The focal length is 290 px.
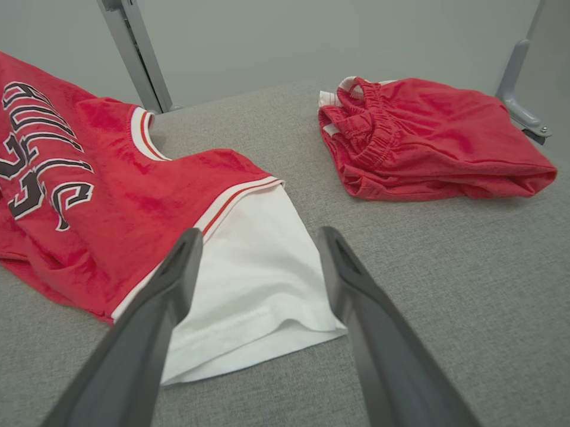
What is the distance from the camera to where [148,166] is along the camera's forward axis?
0.854 feet

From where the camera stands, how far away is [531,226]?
0.235 meters

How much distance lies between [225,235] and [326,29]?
687 millimetres

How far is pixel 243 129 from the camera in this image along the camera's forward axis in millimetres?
348

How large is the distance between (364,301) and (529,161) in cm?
22.3

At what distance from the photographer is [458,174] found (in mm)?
236

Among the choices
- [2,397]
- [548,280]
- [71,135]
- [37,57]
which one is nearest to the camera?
[2,397]

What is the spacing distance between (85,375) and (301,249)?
6.28 inches

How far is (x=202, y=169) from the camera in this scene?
0.253m

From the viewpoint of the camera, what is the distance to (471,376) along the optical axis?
172 millimetres

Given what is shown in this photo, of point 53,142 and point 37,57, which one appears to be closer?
point 53,142

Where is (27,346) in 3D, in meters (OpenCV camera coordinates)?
(-0.179, 0.094, 0.178)

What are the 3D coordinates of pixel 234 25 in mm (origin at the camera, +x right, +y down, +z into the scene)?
(-115, -429, 648)

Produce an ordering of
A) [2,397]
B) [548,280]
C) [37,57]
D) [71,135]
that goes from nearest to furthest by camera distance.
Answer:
[2,397] < [548,280] < [71,135] < [37,57]

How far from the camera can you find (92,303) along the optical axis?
183 millimetres

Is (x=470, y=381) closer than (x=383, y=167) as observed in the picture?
Yes

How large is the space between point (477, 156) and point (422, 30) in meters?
0.713

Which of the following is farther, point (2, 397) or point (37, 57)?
point (37, 57)

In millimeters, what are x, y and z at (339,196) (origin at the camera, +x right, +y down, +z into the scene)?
(46, -14, 259)

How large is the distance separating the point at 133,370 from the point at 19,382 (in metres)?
0.195

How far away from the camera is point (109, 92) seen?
26.12 inches

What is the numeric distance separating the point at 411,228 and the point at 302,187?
9.3cm

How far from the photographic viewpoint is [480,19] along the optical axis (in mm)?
777
